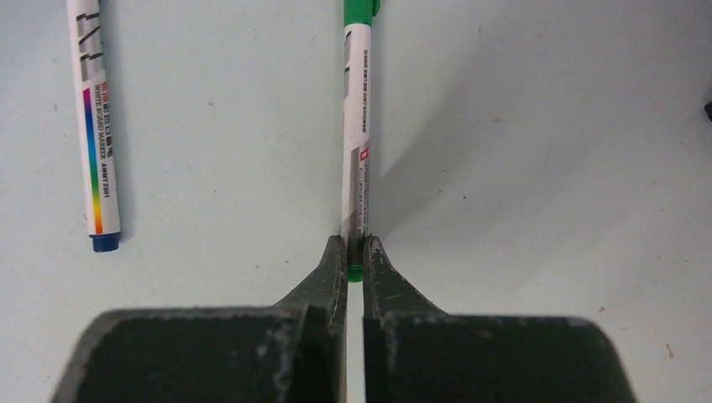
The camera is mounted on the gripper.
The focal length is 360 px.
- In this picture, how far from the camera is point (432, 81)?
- About 146 millimetres.
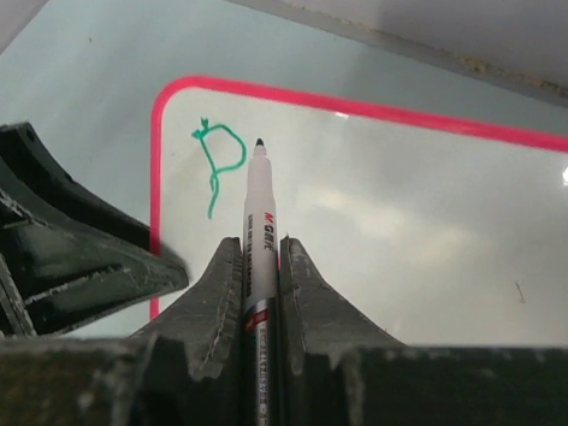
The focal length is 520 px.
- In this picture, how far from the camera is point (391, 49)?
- About 534 millimetres.
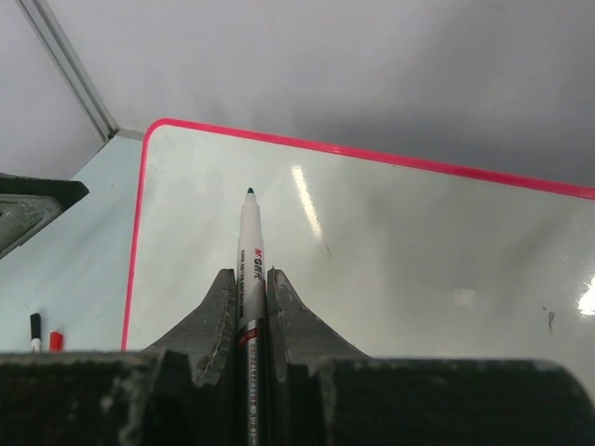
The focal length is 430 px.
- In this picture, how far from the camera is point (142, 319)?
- About 372 millimetres.
